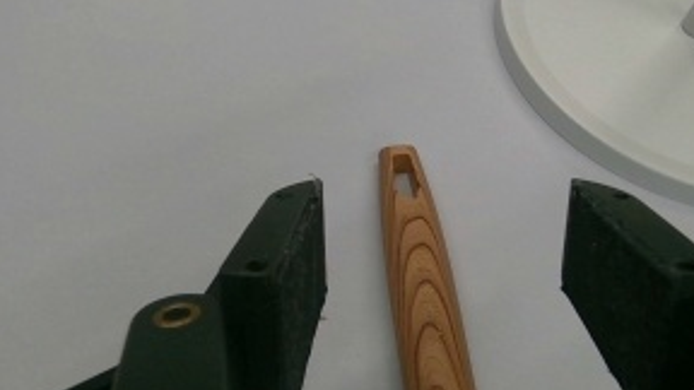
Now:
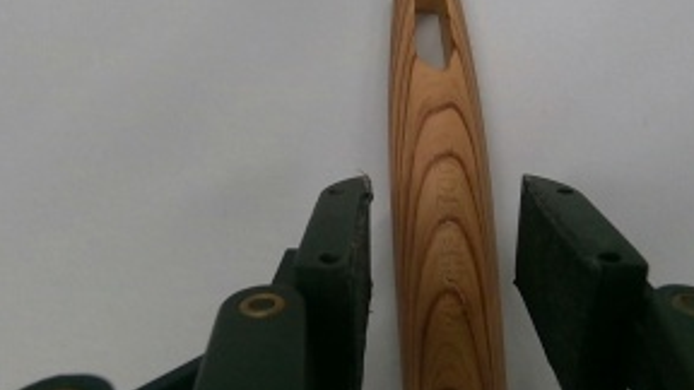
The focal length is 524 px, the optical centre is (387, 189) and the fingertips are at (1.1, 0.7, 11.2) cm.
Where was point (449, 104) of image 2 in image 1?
[419, 216]
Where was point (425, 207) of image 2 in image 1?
[410, 275]
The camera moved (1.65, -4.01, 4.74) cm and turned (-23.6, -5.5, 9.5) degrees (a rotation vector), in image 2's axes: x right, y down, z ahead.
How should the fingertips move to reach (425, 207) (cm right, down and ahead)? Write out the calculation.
Match in image 1: (410, 275)
Lens distortion: small
Corrected for the turn = (410, 275) rotated by (23.6, 5.5, -9.5) degrees = (458, 47)
Parallax in y = 47 - 207 = -160 px
Pixels from centre = 47 - 189 = -142 px
Depth = (focal length * move down - pixels from centre * move ahead) / parallax = (524 * (-4.01) - (-142) * 4.74) / (-160) = (-2101.24 - (-673.08)) / (-160) = -1428.16 / (-160) = 8.9 cm
Right of the camera = (x - centre x) * depth / focal length = (425 - 387) * 8.9 / 524 = 0.6 cm
Down from the camera = (y - centre y) * depth / focal length = (207 - 189) * 8.9 / 524 = 0.3 cm
Offset = (right, down, depth) - fingertips = (0.6, 0.3, 8.9) - (1.1, 0.7, 11.2) = (-0.5, -0.4, -2.3) cm
Would closing now pinch that exact spot? maybe
